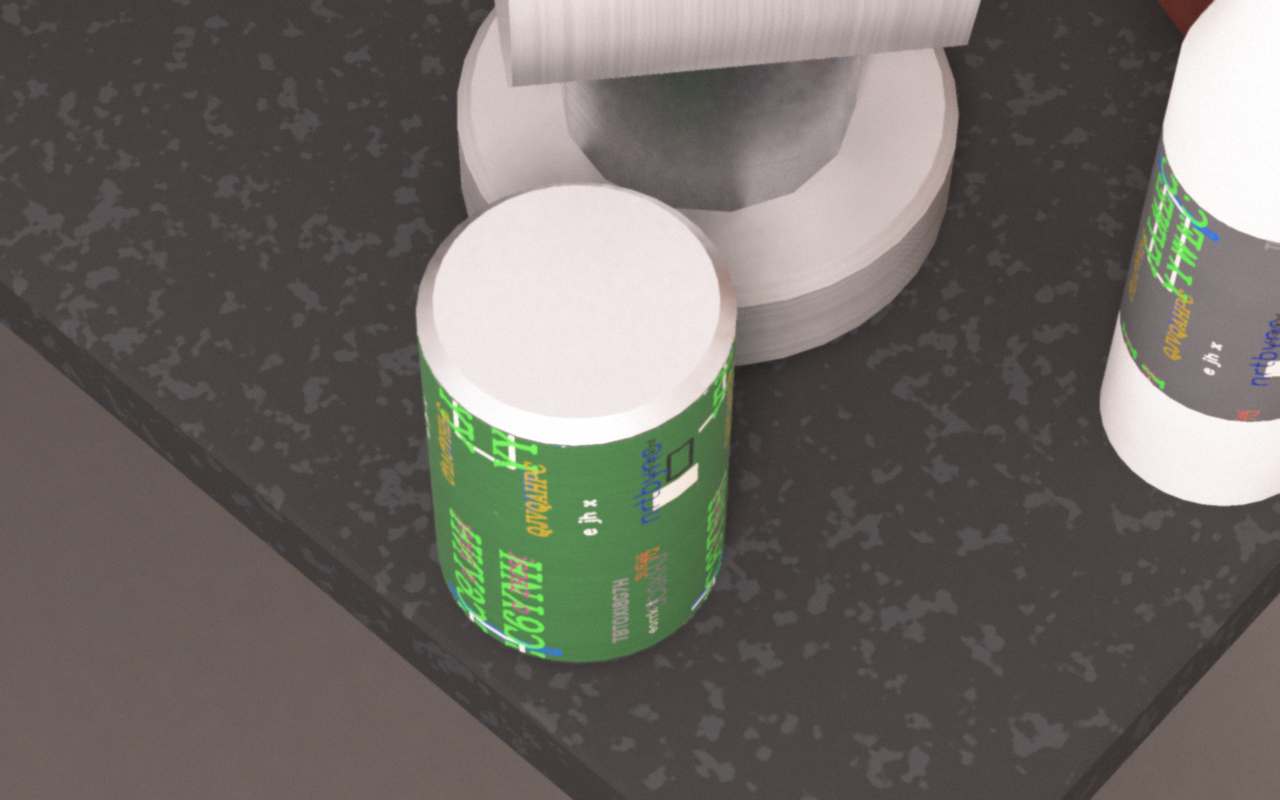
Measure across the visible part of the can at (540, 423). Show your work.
Physical size ≈ 7.1 cm
Edges: (426, 423), (730, 423)
Apparent size = 730 - 426 = 304 px
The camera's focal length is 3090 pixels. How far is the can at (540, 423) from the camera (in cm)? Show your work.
Depth = focal length × physical size / apparent size = 3090 × 7.1 / 304 = 72.2 cm
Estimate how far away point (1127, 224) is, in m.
0.860
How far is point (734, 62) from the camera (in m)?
0.755
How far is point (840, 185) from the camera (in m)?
0.823
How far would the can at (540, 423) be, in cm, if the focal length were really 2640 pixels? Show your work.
Depth = focal length × physical size / apparent size = 2640 × 7.1 / 304 = 61.7 cm
